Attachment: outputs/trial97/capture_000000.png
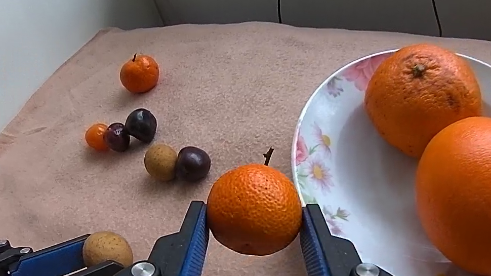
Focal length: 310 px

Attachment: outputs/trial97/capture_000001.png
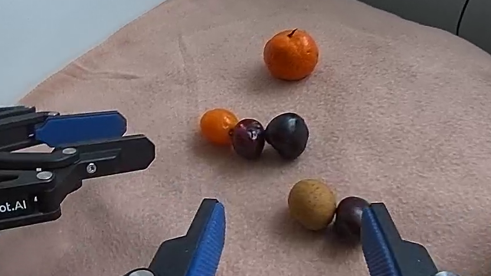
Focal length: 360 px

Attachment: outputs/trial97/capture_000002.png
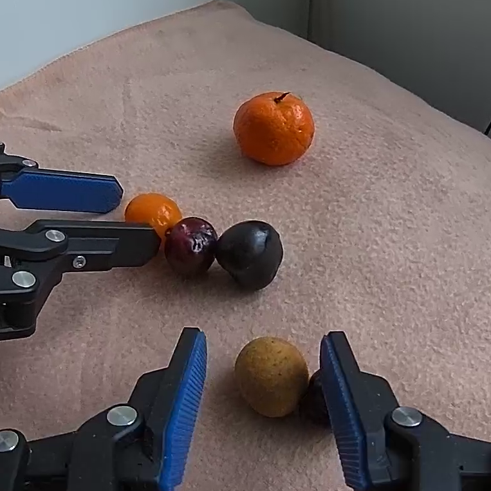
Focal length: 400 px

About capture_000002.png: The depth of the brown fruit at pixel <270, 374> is 123 millimetres.
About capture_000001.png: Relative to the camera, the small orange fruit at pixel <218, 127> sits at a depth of 232 millimetres.
